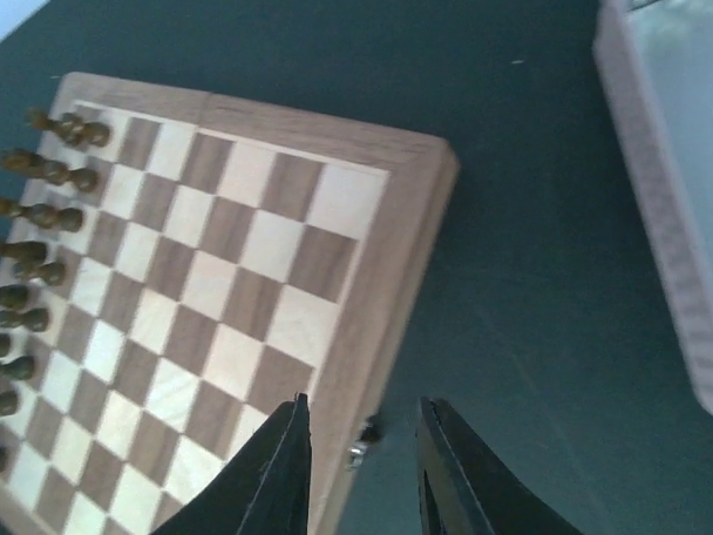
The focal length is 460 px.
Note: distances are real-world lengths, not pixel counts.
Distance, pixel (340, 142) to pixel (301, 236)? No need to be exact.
2 inches
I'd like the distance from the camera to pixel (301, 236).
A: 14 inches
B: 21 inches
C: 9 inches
C
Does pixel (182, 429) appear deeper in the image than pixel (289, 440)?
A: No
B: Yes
B
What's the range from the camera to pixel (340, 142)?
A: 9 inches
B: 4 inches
A
